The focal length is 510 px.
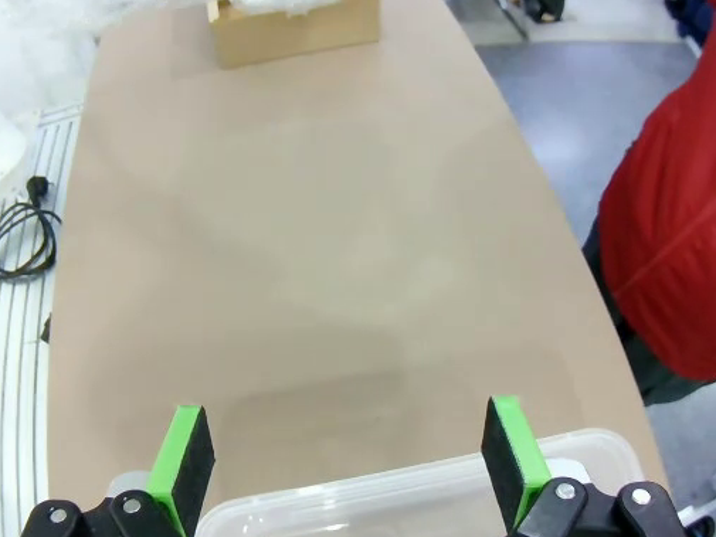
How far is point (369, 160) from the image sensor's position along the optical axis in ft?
1.992

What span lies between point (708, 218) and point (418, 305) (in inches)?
13.32

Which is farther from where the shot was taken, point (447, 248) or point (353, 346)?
point (447, 248)

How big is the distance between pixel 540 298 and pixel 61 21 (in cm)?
47.7

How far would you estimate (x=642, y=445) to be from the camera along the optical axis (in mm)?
428

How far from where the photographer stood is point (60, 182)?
790 millimetres

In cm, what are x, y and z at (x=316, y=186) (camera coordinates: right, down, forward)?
(-4.7, -9.5, 59.0)

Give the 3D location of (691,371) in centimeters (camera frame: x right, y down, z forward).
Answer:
(45.3, 14.0, 59.2)

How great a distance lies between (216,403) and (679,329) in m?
0.556

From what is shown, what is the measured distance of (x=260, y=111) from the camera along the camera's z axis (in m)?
0.660

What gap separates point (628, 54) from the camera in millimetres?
2162

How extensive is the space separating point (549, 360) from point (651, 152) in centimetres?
30.1

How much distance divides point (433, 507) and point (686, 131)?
1.579 feet

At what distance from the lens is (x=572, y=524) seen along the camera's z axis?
87 millimetres

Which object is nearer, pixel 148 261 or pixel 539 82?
pixel 148 261

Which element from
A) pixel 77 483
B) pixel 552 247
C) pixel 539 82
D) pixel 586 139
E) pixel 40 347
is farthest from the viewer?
pixel 539 82

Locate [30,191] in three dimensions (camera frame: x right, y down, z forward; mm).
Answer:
(-551, -129, 744)

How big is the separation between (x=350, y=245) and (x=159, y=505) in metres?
0.460

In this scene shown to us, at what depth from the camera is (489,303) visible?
0.510m

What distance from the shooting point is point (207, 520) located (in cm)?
31.9

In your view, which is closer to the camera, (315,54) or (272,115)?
(272,115)

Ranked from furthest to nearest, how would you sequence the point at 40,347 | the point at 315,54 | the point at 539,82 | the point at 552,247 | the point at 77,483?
the point at 539,82, the point at 315,54, the point at 40,347, the point at 552,247, the point at 77,483

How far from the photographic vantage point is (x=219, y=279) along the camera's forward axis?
1.750 ft
